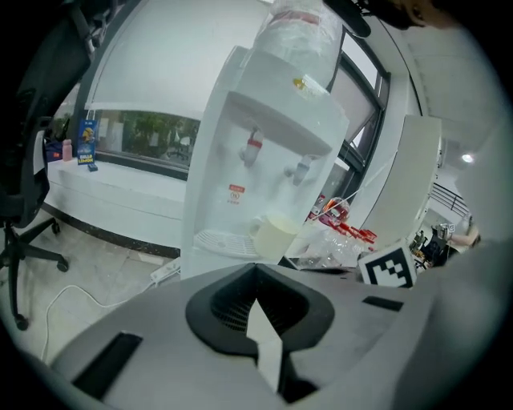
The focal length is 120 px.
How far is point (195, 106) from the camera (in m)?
0.586
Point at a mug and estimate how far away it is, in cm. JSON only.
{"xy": [273, 232], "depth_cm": 24.4}
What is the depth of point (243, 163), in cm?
24.1
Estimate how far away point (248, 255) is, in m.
0.271
